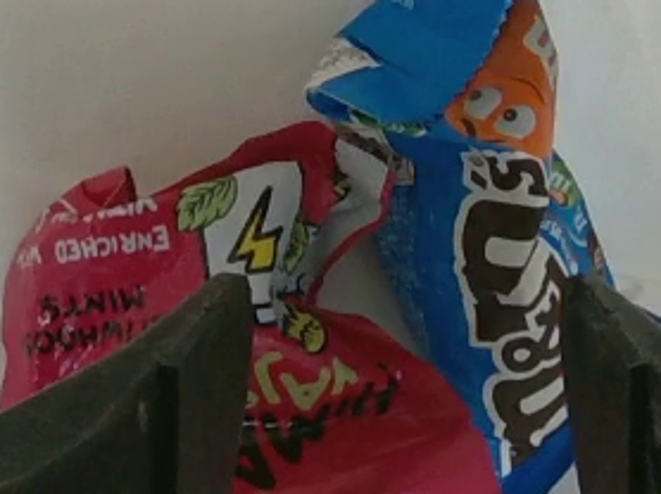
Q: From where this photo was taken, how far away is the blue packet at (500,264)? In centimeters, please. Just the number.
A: 17.6
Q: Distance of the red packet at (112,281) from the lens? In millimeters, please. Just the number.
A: 171
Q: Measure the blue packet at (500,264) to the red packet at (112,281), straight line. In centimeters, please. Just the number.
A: 7.1
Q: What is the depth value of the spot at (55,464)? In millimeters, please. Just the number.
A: 77
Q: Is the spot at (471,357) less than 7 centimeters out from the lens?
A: Nope.
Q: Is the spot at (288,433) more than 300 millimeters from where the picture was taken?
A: Nope.
